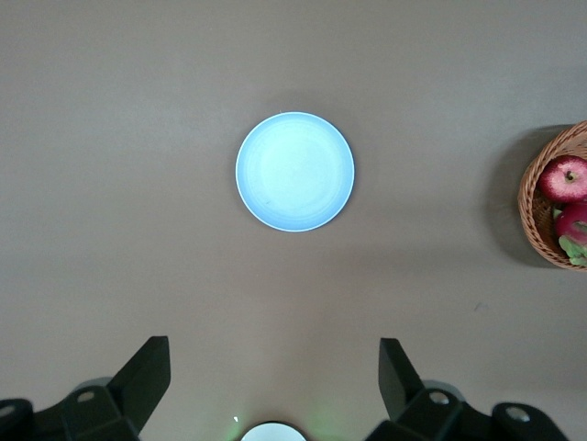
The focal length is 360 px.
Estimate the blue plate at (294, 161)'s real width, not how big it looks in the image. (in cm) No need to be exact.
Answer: around 20 cm
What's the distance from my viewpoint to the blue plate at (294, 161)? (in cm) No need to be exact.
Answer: around 61 cm
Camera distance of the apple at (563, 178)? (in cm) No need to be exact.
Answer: around 53 cm
